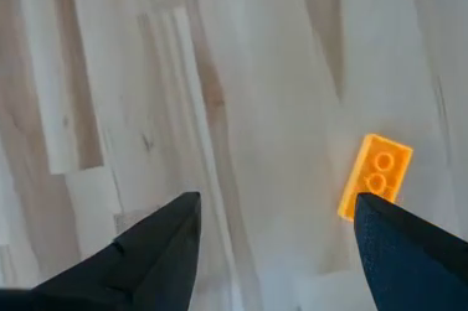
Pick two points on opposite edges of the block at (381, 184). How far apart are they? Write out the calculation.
Actual size ≈ 3.5 cm
Opposite edges: (352, 173), (399, 191)
Size in the image = sqrt((399 - 352)^2 + (191 - 173)^2) = 50 px
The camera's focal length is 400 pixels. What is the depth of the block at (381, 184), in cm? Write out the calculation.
Distance = focal length * actual size / size in the image = 400 * 3.5 / 50 = 28.0 cm
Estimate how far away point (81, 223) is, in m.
0.320
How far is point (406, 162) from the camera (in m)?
0.287
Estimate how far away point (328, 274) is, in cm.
31.1
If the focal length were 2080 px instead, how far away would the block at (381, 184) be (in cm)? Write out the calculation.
Distance = focal length * actual size / size in the image = 2080 * 3.5 / 50 = 145.6 cm
